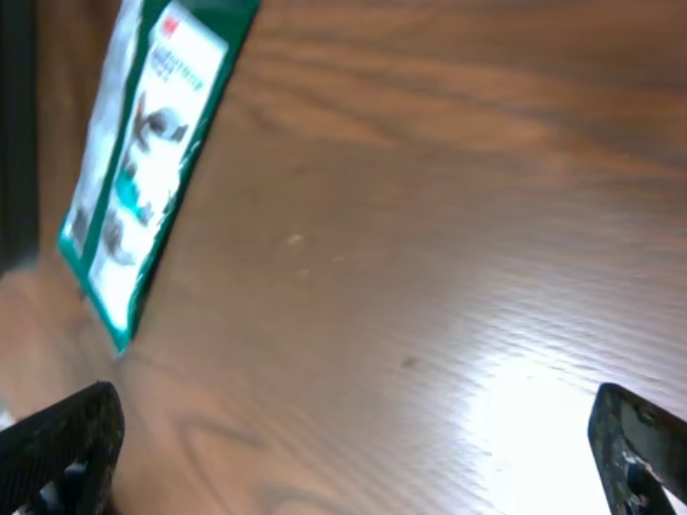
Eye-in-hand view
Query: Looking down the gripper's axis, how far ahead of the tips is the slim mint-green packet near (178,36) (cm)? Roughly is fine. Don't use digits.
Result: twenty-two centimetres
Query: vertical distance from gripper axis to the slim mint-green packet near (178,36) (tool frame) (cm)? Roughly is fine. Don't use digits.
Result: up by eight centimetres
Query: Relative to my fingertips, how far to the side is the slim mint-green packet near (178,36) (cm)? Roughly is fine. Don't use digits.
Result: left by ten centimetres
